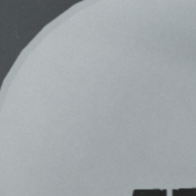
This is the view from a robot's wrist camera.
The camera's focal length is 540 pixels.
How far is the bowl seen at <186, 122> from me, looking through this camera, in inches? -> 10.5 inches
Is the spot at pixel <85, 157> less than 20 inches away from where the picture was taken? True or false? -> true
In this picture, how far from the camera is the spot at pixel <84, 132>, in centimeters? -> 27.1 centimeters
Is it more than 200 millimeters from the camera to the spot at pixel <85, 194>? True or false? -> true
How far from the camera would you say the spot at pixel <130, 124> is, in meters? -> 0.270 meters
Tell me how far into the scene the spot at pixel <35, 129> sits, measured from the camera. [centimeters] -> 25.4 centimeters
